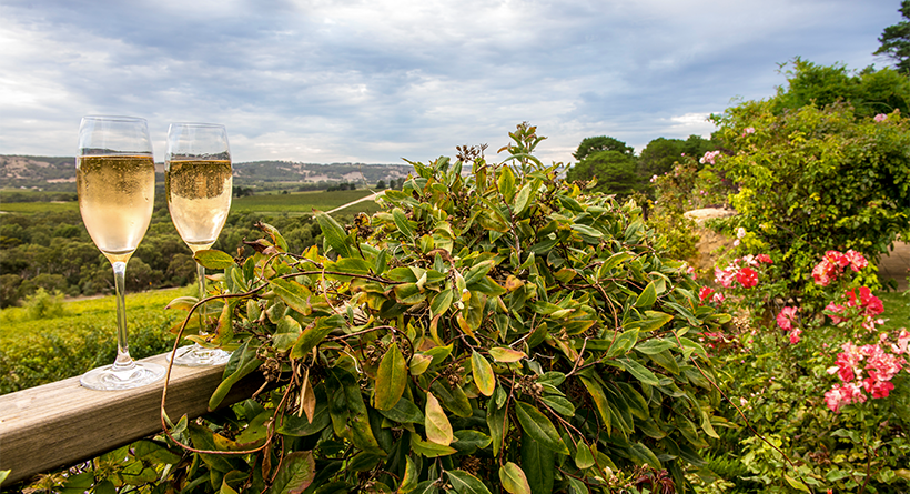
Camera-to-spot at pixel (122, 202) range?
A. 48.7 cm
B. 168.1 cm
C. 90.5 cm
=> A. 48.7 cm
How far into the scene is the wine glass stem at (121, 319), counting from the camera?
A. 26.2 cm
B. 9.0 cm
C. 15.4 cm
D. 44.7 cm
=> D. 44.7 cm
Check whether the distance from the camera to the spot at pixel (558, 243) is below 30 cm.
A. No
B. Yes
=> A. No
